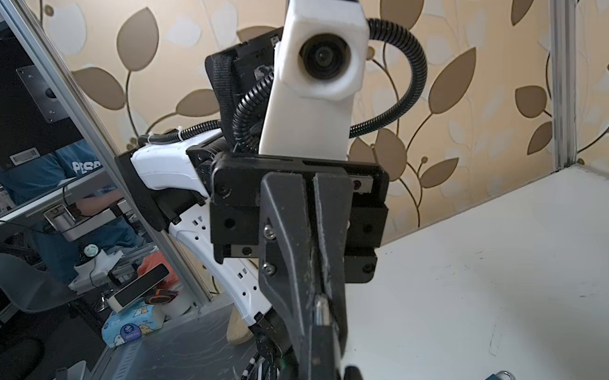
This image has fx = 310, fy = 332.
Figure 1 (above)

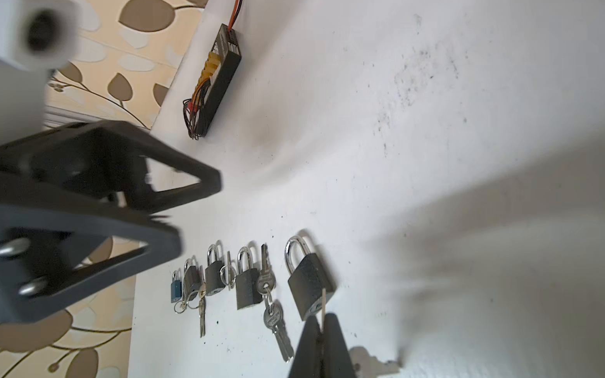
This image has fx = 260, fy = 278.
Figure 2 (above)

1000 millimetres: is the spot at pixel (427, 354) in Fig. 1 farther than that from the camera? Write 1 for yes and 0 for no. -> 0
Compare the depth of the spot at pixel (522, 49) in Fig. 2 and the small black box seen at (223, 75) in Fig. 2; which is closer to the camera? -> The spot at pixel (522, 49) in Fig. 2, it seems.
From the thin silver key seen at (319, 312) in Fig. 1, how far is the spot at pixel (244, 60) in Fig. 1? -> 175 millimetres
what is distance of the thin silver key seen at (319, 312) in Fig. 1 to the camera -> 102 millimetres or so.
